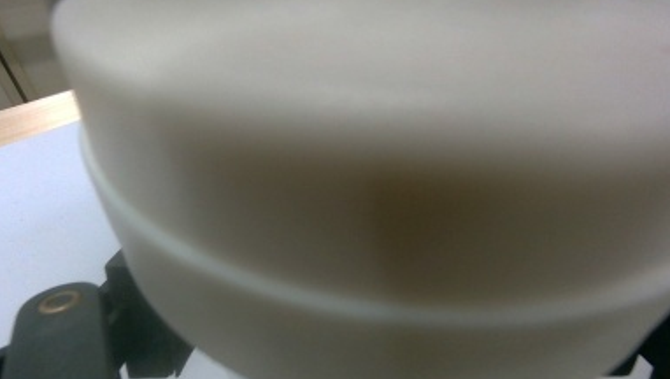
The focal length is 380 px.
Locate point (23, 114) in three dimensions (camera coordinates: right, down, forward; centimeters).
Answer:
(-23.6, -5.7, 28.0)

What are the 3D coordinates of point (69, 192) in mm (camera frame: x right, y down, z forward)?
(-131, 1, 184)

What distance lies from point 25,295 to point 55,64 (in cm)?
133.1

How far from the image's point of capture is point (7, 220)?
0.552 ft

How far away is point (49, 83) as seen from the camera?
116.0 centimetres

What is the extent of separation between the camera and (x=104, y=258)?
0.154m

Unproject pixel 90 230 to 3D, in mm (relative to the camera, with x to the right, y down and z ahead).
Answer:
(-108, 18, 165)

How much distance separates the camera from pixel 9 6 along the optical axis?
39.87 inches

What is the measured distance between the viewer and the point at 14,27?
3.409ft

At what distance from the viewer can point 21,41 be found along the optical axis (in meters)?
1.063

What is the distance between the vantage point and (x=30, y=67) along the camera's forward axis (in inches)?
43.52

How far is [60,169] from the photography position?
7.74 inches

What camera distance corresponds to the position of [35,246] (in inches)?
6.20
